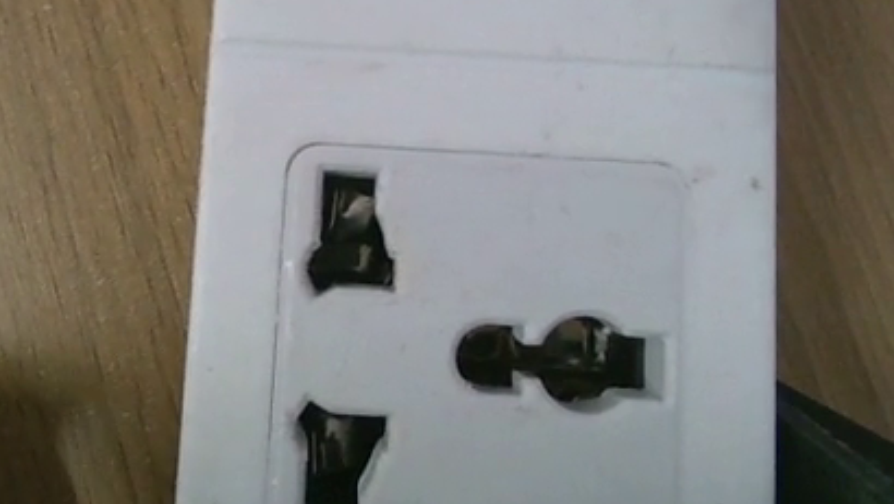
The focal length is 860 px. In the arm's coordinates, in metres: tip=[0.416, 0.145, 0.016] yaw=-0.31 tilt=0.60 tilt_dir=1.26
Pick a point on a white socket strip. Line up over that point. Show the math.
White socket strip: pixel (487, 149)
Spot straight below the gripper: (330, 423)
Gap right in the picture ≈ 0.013 m
Gap up in the picture ≈ 0.028 m
Picture right, in the arm's axes = (cos(yaw), sin(yaw)) = (cos(-0.31), sin(-0.31)) = (0.952, -0.305)
Picture up, in the arm's axes = (-sin(yaw), cos(yaw)) = (0.305, 0.952)
Move = gap right × picture right + gap up × picture up = 0.013 × (0.952, -0.305) + 0.028 × (0.305, 0.952) = (0.021, 0.023) m
New position = tip + move = (0.416, 0.145) + (0.021, 0.023) = (0.437, 0.168) m
Length of the move = √(0.021² + 0.023²) = 0.031 m
Lined up before moving (within 0.02 m)? 0.031 ≥ 0.02, so no
